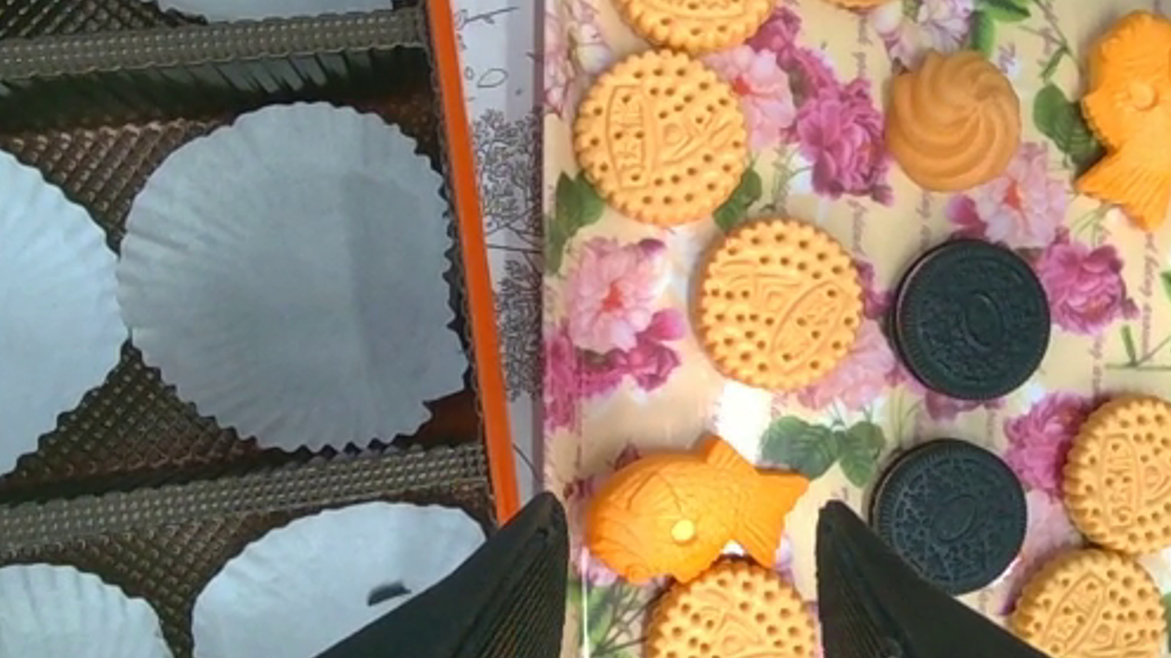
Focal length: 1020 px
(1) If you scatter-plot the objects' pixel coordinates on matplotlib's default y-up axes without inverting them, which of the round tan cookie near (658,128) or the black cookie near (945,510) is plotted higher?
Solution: the black cookie
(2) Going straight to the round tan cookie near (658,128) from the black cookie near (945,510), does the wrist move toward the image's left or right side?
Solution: left
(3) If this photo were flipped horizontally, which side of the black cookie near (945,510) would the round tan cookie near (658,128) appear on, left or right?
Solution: right
